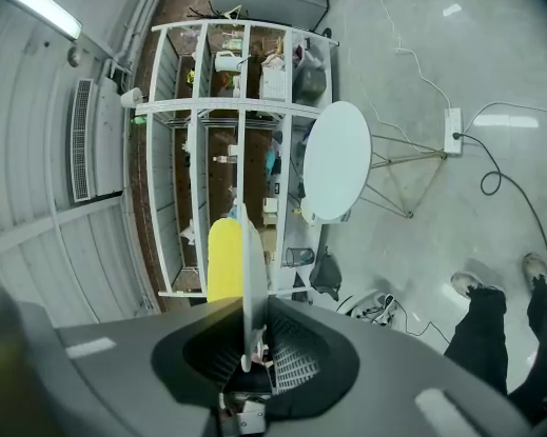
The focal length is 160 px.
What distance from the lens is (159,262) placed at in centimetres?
203.1

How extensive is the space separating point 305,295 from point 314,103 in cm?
250.9

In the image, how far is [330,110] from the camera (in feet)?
1.937

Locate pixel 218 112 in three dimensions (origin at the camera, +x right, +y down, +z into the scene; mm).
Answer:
(-639, -1289, 1652)

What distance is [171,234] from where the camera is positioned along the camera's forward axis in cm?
171.5

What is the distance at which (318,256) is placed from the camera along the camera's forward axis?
183.9 cm

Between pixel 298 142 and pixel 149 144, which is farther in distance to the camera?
pixel 298 142

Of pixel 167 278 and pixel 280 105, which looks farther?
pixel 167 278

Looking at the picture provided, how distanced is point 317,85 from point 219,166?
1.419m

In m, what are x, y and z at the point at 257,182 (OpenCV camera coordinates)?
(-0.201, -0.465, 2.031)

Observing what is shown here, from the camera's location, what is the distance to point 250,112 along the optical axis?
174.2 centimetres

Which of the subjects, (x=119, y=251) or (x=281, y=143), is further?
(x=119, y=251)

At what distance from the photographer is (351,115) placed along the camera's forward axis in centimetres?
47.2

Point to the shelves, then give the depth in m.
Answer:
(196, 164), 1.251 m

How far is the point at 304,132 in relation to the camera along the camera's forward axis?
73.56 inches

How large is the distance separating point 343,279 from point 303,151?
1464mm

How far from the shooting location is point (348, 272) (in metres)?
1.409

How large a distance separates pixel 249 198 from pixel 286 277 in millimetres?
1352
